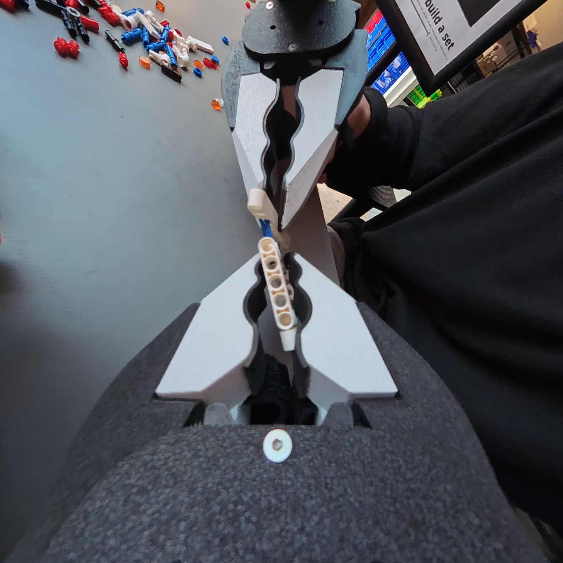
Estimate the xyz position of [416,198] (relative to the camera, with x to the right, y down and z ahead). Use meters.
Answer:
(0.189, -0.115, 0.330)

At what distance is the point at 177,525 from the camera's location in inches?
1.56

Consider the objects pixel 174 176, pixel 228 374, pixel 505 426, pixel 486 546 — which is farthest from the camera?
pixel 505 426

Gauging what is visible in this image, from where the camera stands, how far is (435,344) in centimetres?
27.4

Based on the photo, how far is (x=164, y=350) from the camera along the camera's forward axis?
0.075 m

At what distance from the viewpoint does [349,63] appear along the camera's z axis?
0.140 m

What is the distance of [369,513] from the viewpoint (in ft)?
0.135

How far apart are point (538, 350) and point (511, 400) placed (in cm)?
5.0

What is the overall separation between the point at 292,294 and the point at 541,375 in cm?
24.2

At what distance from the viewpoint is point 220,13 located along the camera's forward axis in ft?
0.966

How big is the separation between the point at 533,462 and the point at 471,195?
0.254 m

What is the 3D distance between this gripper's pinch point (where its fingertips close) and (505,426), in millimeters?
253

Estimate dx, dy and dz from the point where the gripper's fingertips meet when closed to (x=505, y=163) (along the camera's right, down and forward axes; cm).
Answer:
(24.3, -11.3, 10.3)

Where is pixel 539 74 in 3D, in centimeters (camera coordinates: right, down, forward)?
(27.2, -21.8, 24.9)

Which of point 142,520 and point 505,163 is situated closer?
point 142,520

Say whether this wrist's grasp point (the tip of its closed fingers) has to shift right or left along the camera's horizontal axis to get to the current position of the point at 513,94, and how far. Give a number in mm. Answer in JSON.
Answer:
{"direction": "right", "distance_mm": 254}

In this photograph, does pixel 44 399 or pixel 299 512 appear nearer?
pixel 299 512

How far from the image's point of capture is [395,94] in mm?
1960

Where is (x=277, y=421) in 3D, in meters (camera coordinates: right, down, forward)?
(-0.002, 0.069, 0.116)

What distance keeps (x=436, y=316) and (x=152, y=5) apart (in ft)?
1.425

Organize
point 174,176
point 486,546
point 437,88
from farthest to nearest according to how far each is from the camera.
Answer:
1. point 437,88
2. point 174,176
3. point 486,546

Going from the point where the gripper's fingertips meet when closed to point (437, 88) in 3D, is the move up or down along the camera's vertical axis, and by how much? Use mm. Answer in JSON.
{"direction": "up", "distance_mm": 369}

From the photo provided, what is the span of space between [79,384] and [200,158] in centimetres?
16.9

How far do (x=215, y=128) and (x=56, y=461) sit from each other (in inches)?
9.49

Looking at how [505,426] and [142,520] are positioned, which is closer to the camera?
[142,520]

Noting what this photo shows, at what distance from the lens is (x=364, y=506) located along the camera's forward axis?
4.2 cm

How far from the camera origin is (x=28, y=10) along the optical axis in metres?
0.151
